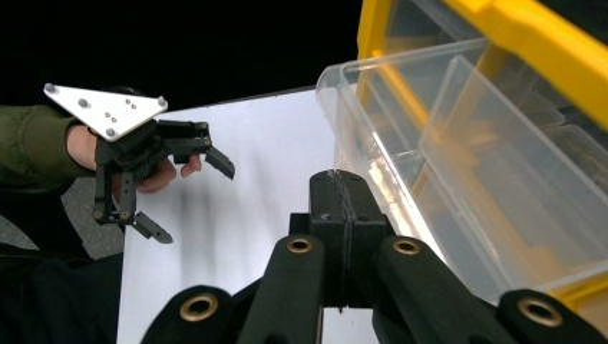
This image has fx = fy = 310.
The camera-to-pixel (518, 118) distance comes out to 5.3 inches.
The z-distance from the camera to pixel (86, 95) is 10.5 inches.
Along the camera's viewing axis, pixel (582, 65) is 4.8 inches out.
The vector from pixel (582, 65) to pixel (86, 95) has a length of 13.0 inches.
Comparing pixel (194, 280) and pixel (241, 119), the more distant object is pixel (241, 119).
